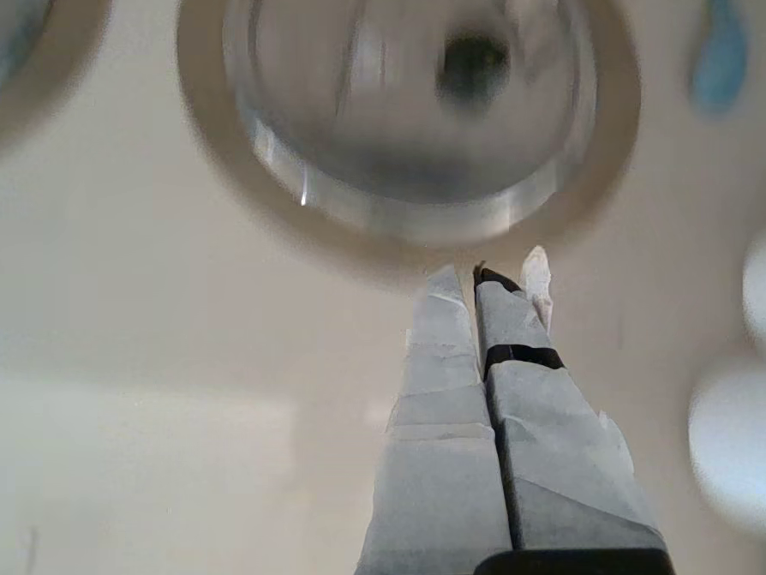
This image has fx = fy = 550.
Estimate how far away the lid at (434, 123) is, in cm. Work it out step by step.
Actual size ≈ 23.6 cm
Opposite edges: (243, 123), (594, 123)
Apparent size = 594 − 243 = 351 px
Depth = focal length × actual size / apparent size = 550 × 23.6 / 351 = 37.0 cm
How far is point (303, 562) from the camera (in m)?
0.31
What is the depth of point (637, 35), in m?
0.40
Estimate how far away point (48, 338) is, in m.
0.30
